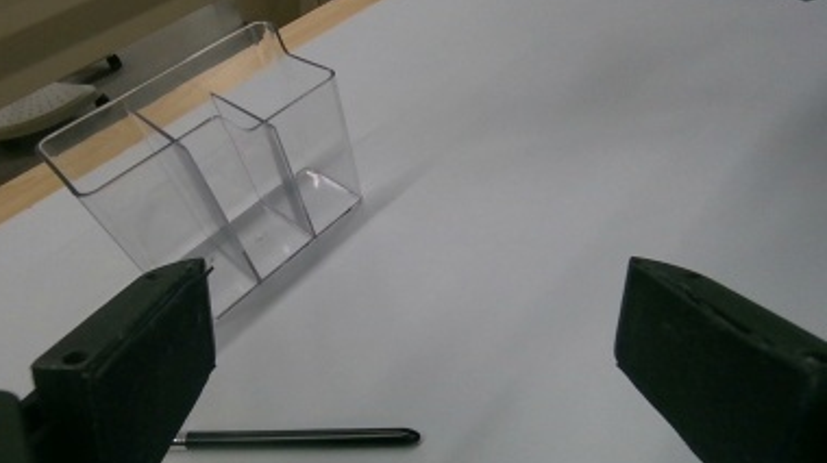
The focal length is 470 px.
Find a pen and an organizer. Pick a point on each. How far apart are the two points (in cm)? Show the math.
Pen: pixel (360, 438), depth ≈ 19.7 cm
Organizer: pixel (207, 168), depth ≈ 20.4 cm
Offset in the image plane ≈ 13.2 cm
Depth offset = 20.4 - 19.7 = 0.7 cm
Straight-line distance = √(offset in the image plane² + depth offset²) = √(13.2² + 0.7²) = 13.2 cm
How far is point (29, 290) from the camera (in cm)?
29.5
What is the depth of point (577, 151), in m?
0.292
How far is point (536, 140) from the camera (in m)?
0.304
